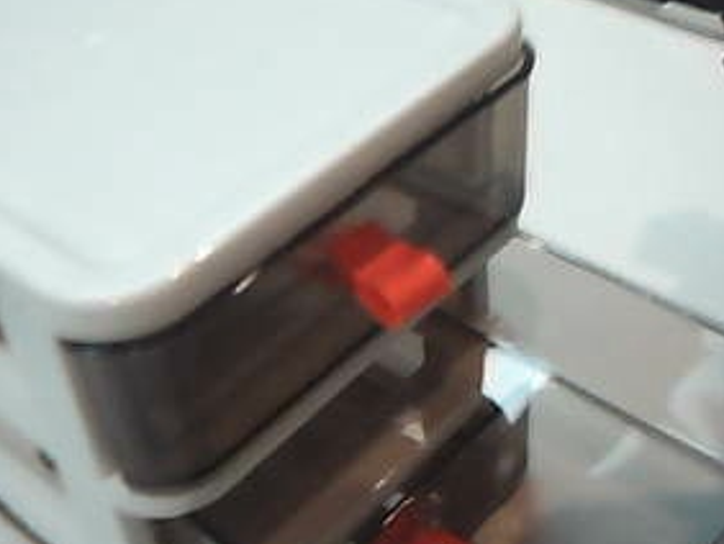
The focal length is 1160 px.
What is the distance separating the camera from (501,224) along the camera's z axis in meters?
0.288

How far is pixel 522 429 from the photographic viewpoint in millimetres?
344

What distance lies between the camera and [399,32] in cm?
26.3

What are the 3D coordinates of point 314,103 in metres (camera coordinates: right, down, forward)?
(-0.010, -0.035, 0.244)

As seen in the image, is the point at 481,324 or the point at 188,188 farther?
the point at 481,324

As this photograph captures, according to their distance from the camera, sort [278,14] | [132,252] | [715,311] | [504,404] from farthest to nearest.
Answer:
[715,311], [504,404], [278,14], [132,252]

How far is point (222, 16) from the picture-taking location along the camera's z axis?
0.277 m

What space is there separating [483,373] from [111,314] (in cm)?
14.8

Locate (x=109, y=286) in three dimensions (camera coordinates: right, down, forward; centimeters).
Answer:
(-4.5, 0.3, 20.5)

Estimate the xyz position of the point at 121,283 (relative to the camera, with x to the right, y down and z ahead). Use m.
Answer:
(-0.043, 0.002, 0.205)

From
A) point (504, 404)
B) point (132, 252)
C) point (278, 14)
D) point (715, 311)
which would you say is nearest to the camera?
point (132, 252)

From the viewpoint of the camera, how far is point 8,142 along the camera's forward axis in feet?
0.797

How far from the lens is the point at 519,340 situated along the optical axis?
0.332m

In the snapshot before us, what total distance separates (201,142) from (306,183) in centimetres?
2.5

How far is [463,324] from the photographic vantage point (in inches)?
13.07

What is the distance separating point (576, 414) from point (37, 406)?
201mm

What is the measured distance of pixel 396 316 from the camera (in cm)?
24.3

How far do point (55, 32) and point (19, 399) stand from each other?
0.091 metres

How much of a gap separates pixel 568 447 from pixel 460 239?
122 mm

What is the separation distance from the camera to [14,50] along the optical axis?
0.273 metres

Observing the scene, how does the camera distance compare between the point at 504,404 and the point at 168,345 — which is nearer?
the point at 168,345

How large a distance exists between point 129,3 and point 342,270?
0.304 feet

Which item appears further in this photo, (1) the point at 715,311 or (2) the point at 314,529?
(1) the point at 715,311
